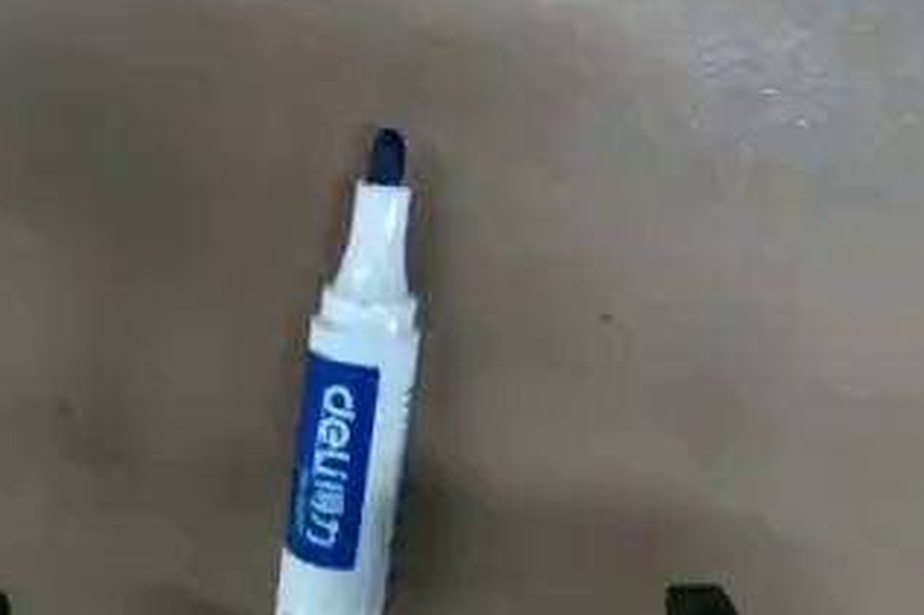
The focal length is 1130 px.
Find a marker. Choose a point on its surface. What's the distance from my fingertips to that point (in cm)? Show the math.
Where the fingertips would meet: pixel (349, 598), depth ≈ 15.6 cm
Marker: pixel (359, 357), depth ≈ 14.8 cm
Forward = object depth − fingertip depth = 14.8 − 15.6 = -0.8 cm
Right of the fingertips ≈ 0.2 cm
Down from the fingertips ≈ -3.5 cm
Distance = √(forward² + right² + down²) = √((-0.8)² + 0.2² + (-3.5)²) = 3.6 cm
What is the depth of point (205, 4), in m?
0.154
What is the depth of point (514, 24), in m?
0.152
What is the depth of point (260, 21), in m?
0.154
